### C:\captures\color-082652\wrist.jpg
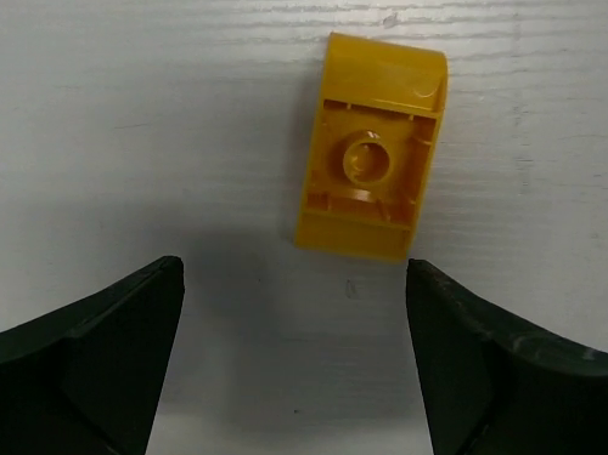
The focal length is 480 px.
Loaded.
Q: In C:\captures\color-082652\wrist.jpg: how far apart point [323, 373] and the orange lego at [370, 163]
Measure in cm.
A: Roughly 7.9 cm in a straight line.
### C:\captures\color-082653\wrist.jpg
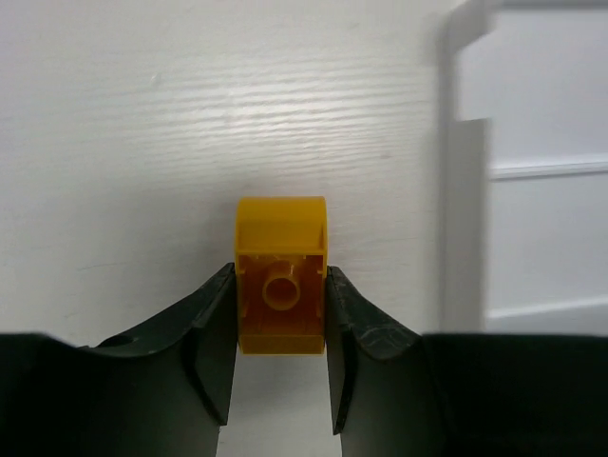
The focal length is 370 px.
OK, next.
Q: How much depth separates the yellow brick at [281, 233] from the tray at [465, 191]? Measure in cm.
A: Depth difference is 5.1 cm.
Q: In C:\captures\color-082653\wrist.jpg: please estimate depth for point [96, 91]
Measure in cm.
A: About 15.5 cm from the camera.
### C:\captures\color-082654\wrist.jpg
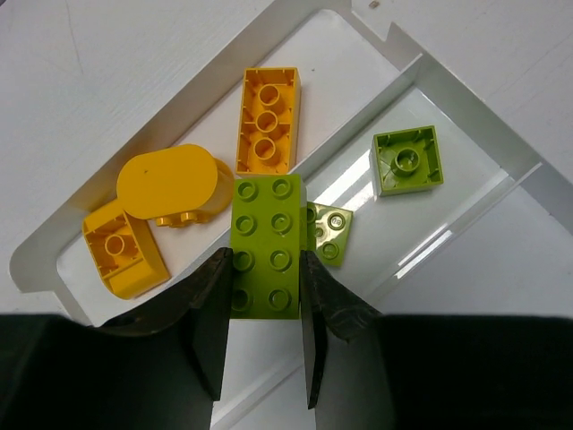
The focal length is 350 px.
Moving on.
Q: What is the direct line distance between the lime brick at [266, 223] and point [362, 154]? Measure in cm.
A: They're about 9.1 cm apart.
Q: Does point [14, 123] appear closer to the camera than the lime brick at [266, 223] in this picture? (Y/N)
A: N
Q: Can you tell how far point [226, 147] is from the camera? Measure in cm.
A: About 22.9 cm.
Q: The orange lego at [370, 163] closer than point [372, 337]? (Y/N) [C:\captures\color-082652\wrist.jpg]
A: Y
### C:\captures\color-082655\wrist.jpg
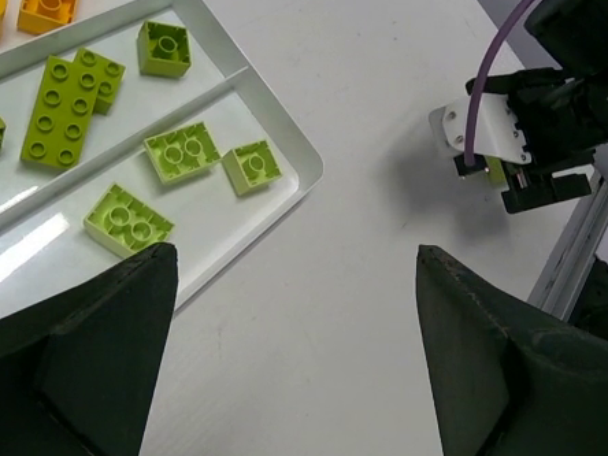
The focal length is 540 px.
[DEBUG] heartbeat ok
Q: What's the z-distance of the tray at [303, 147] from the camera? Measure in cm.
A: Somewhere near 42.0 cm.
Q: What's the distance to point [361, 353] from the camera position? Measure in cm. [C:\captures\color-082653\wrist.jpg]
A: About 6.4 cm from the camera.
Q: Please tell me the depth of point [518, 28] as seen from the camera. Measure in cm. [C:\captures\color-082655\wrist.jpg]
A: Approximately 71.3 cm.
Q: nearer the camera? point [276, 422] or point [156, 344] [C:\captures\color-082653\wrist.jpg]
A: I'd say point [156, 344].
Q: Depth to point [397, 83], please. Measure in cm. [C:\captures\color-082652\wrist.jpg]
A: Roughly 11.9 cm.
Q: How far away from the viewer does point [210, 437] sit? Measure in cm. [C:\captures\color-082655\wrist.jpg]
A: I'd estimate 35.3 cm.
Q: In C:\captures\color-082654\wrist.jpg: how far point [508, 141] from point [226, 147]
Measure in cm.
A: Straight line: 15.9 cm.
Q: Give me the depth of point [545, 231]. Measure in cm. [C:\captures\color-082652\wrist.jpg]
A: Depth: 14.8 cm.
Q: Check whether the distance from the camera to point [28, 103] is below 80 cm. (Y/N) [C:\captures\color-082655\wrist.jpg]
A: Y
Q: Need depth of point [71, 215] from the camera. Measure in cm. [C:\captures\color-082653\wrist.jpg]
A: 16.3 cm or so.
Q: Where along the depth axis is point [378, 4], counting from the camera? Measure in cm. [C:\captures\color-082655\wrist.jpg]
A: 56.1 cm.
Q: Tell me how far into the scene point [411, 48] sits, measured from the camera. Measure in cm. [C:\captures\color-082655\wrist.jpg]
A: The depth is 57.1 cm.
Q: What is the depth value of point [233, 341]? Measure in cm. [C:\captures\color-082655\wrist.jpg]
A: I'd say 37.7 cm.
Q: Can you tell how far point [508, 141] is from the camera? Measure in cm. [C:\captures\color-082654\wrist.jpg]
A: The camera is 17.7 cm from point [508, 141].
